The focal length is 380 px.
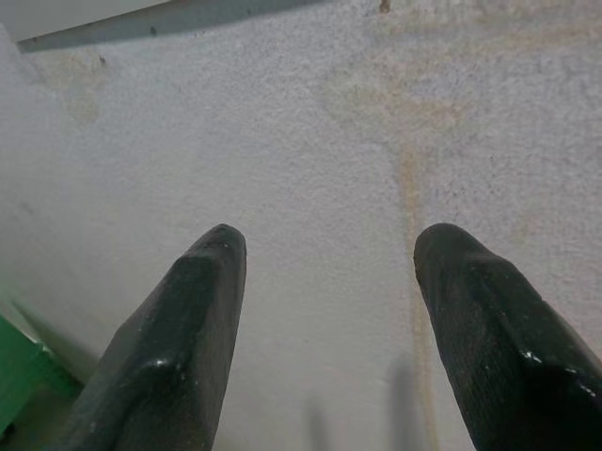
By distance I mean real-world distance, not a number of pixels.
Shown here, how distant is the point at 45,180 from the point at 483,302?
1.323ft

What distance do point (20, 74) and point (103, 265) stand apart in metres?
0.201

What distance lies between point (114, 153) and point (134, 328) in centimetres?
22.6

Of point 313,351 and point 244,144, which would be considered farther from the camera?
point 313,351

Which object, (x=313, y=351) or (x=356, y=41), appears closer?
(x=356, y=41)

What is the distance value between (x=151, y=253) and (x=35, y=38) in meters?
0.163

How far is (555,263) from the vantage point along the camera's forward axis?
0.424 feet

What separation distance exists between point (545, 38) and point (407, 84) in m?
0.038

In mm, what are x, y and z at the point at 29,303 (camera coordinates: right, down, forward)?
(-550, 176, 775)

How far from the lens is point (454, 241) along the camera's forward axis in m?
0.091

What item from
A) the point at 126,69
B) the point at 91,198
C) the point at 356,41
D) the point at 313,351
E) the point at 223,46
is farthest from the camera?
the point at 91,198

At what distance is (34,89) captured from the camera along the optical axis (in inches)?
10.64

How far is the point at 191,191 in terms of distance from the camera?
0.229 meters

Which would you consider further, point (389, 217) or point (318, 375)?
point (318, 375)

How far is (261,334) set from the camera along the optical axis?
11.17 inches

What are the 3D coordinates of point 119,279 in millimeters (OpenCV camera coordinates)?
(-188, 64, 397)

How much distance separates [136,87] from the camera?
20.3 centimetres

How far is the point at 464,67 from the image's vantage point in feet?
0.365

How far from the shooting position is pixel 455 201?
136 millimetres

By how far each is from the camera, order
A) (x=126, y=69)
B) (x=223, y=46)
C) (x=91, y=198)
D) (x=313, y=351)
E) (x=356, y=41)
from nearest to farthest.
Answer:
1. (x=356, y=41)
2. (x=223, y=46)
3. (x=126, y=69)
4. (x=313, y=351)
5. (x=91, y=198)

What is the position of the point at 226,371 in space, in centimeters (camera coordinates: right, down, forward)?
(-1.5, 3.1, 7.7)

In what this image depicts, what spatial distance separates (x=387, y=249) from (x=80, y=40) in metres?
0.196

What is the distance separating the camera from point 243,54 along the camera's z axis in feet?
0.500
